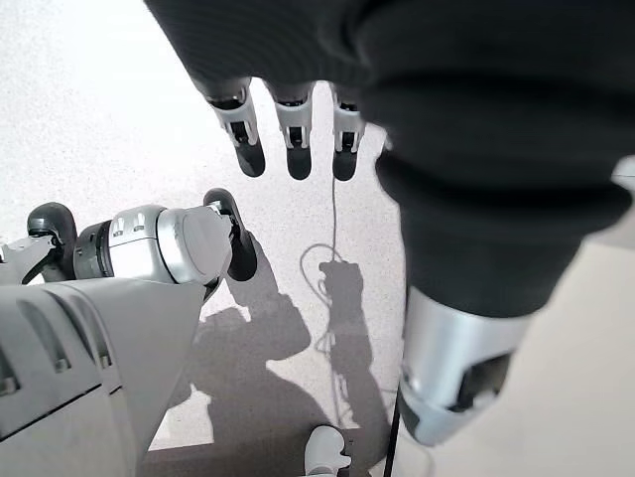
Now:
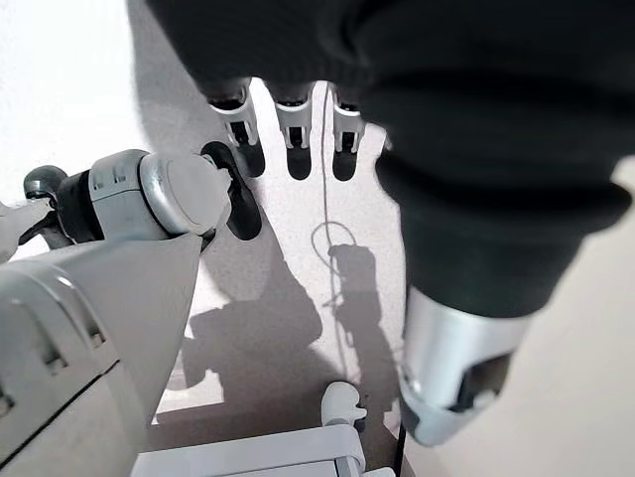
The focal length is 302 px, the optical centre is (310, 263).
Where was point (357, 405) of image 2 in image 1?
[342, 453]
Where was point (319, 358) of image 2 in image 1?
[306, 400]
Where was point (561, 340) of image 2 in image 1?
[538, 405]
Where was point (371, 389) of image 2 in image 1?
[356, 434]
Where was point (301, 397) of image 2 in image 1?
[285, 441]
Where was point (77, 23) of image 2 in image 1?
[96, 75]
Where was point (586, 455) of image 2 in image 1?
out of view
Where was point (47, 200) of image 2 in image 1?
[49, 238]
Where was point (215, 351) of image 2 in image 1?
[202, 390]
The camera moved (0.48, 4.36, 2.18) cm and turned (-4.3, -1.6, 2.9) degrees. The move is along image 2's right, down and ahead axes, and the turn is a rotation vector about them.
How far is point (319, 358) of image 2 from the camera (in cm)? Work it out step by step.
In image 1: (306, 400)
Lens distortion: small
Without the rotation = (306, 400) rotated by (4.3, 1.6, -2.9) degrees = (321, 373)
Parallax in y = 373 - 358 = 15 px
Pixels from centre = 373 - 263 = 110 px
Depth = (focal length * move down - pixels from centre * move ahead) / parallax = (302 * 4.36 - 110 * 2.18) / 15 = (1316.72 - 239.8) / 15 = 1076.92 / 15 = 71.8 cm
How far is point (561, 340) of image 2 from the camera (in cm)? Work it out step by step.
In image 1: (538, 405)
Lens distortion: small
Without the rotation = (538, 405) rotated by (4.3, 1.6, -2.9) degrees = (551, 369)
Parallax in y = 369 - 340 = 29 px
Pixels from centre = 369 - 263 = 106 px
Depth = (focal length * move down - pixels from centre * move ahead) / parallax = (302 * 4.36 - 106 * 2.18) / 29 = (1316.72 - 231.08) / 29 = 1085.64 / 29 = 37.4 cm
